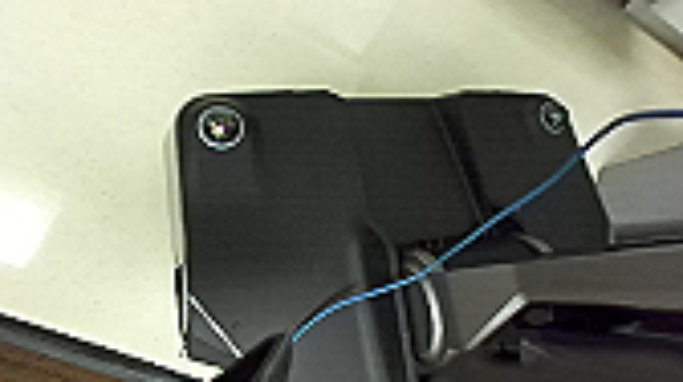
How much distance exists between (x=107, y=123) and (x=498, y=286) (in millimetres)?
696

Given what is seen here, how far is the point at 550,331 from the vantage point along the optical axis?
0.278 m

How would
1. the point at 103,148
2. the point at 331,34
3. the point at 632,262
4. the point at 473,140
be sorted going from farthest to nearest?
the point at 331,34
the point at 103,148
the point at 473,140
the point at 632,262

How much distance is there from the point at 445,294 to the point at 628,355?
0.164m

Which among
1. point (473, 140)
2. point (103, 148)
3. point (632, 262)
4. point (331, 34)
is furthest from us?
point (331, 34)

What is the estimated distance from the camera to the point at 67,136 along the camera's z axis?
2.143 feet

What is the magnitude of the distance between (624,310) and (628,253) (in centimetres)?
4.1

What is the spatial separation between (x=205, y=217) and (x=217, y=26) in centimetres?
53.0

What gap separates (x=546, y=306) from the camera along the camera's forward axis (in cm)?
29.3

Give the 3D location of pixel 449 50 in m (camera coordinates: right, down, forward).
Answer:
(0.276, -0.360, 0.944)

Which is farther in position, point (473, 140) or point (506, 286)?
point (473, 140)

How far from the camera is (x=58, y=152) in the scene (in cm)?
64.5

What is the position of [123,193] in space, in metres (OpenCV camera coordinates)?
(-0.390, 0.003, 0.662)

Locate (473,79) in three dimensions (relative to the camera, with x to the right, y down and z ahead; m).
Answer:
(0.342, -0.290, 0.955)

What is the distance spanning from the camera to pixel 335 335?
0.407m

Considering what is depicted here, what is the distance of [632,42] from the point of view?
111.4 cm

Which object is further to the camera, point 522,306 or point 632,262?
point 522,306

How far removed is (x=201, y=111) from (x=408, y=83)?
1.933 feet

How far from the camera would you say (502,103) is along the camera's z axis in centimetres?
60.4

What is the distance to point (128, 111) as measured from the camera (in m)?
0.688

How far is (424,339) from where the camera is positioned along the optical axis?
1.233 ft

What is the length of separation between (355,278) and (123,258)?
17.67 inches

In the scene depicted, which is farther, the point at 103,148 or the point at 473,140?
the point at 103,148
